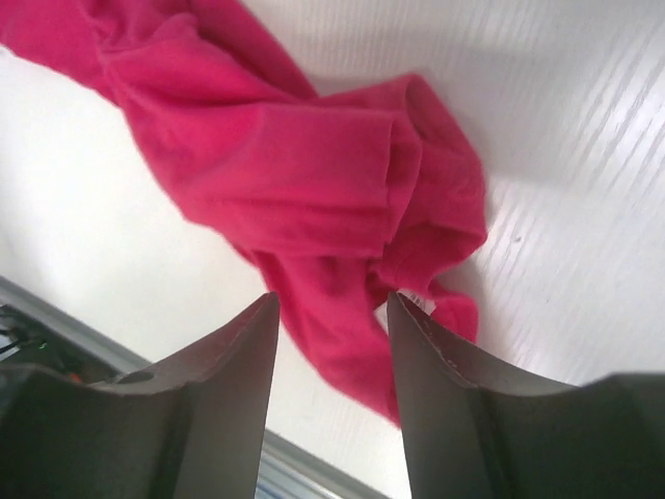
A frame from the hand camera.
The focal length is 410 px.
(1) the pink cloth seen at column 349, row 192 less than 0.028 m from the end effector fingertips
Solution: No
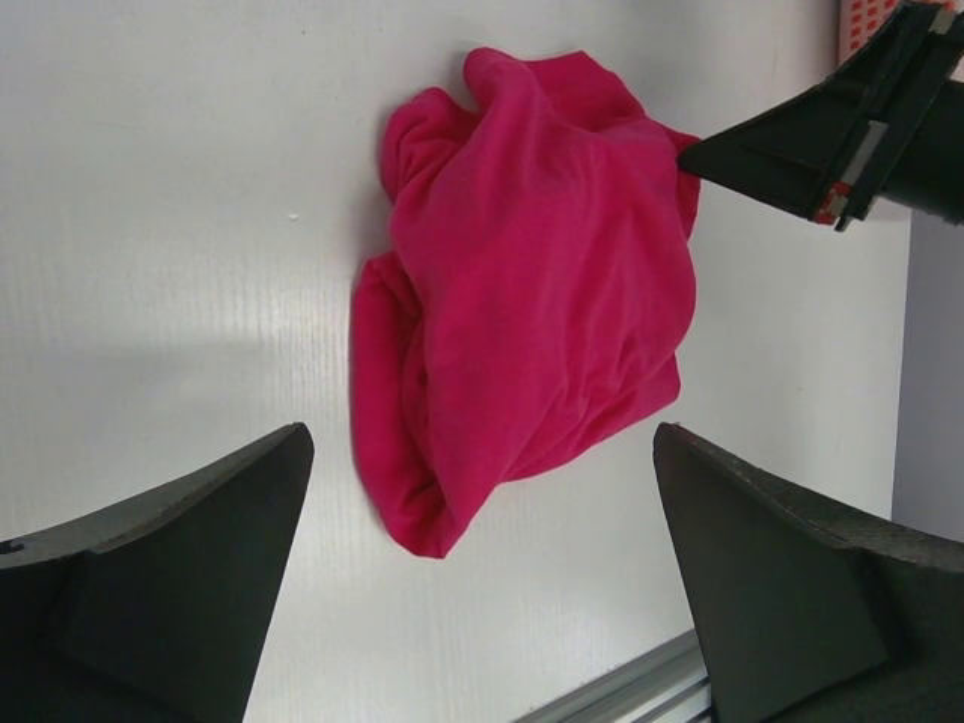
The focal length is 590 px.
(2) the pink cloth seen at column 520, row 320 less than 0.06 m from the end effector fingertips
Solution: No
